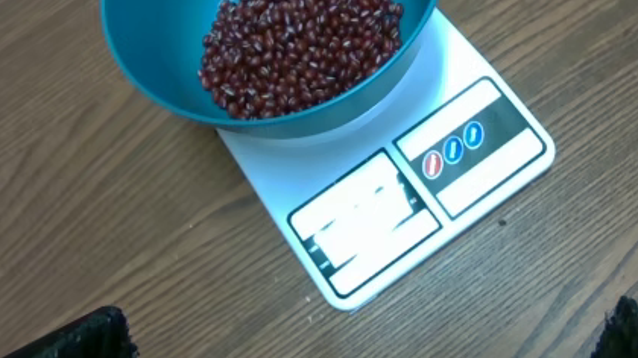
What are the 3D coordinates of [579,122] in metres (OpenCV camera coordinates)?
(0.153, -0.033, 0.273)

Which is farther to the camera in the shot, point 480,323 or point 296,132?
point 480,323

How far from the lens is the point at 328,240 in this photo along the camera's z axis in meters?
0.272

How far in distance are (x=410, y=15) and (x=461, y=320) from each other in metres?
0.167

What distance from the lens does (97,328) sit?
0.299 ft

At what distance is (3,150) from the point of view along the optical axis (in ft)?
1.195

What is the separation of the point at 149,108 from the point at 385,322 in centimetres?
21.0

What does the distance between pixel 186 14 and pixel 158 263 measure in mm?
149

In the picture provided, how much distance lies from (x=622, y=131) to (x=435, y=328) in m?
0.155

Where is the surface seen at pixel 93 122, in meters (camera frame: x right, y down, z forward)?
(-0.153, -0.039, 0.354)

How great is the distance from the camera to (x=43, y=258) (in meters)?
0.332

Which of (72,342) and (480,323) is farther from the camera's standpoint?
(480,323)

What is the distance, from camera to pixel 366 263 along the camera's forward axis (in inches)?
10.42

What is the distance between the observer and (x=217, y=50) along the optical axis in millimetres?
286

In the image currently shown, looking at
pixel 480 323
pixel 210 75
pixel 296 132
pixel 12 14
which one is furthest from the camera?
pixel 12 14

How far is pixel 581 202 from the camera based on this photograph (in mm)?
260

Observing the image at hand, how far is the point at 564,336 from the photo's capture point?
0.244 metres

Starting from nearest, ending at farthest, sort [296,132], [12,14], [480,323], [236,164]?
[296,132]
[480,323]
[236,164]
[12,14]

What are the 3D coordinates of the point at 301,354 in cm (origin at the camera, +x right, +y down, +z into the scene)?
(-0.9, 9.6, 27.5)

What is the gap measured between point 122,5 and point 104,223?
142mm

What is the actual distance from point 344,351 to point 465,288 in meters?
0.074

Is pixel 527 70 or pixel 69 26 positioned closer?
pixel 527 70

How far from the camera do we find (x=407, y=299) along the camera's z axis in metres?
0.269
